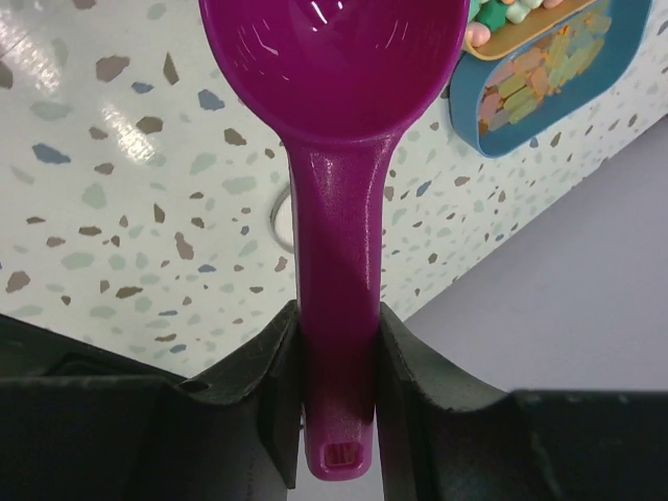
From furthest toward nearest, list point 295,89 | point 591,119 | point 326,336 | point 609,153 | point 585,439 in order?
point 609,153
point 591,119
point 326,336
point 295,89
point 585,439

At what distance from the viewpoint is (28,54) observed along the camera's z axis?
215 millimetres

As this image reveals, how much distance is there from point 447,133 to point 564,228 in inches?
12.75

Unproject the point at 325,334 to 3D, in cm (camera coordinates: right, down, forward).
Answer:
(-0.5, 2.1, 11.2)

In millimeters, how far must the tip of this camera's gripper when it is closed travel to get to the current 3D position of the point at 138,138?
202

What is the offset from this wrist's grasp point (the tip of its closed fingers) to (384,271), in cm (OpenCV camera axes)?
(5.3, 0.0, 34.9)

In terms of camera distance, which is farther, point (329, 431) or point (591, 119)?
point (591, 119)

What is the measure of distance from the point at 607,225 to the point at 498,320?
210mm

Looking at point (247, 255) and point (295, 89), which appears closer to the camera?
point (295, 89)

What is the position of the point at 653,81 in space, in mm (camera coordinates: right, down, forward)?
(391, -220, 509)

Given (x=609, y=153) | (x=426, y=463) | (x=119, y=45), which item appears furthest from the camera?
(x=609, y=153)

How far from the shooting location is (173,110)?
0.267 meters

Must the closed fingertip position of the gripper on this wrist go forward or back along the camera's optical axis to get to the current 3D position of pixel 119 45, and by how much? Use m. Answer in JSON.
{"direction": "forward", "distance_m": 0.081}

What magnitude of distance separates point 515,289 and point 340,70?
58.1 cm

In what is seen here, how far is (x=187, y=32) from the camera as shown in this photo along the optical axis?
0.796 feet

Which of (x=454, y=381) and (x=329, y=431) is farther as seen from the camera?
(x=329, y=431)

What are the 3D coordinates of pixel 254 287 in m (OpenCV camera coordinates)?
(-0.087, 0.030, 0.408)

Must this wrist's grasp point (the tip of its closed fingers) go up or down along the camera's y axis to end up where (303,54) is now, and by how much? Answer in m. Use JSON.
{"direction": "up", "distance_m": 0.059}

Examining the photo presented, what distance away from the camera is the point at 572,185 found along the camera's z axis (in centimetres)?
58.0

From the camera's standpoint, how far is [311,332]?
112mm

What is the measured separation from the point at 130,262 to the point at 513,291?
0.502m

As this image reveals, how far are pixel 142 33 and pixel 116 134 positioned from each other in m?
0.064

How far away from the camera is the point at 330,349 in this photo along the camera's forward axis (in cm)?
11.4

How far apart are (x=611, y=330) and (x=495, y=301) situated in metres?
0.148

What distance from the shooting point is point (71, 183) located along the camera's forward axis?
0.265m

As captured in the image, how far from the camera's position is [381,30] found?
82 mm

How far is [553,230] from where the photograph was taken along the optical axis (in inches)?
24.30
